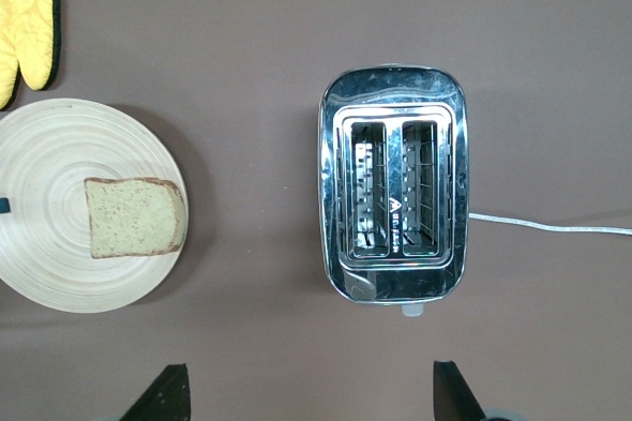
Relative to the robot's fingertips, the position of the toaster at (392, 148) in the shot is higher.
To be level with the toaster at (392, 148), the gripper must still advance 28.0 centimetres.
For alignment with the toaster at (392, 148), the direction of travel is right.
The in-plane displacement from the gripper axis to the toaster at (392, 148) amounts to 6.9 centimetres to the right and 10.1 centimetres up.
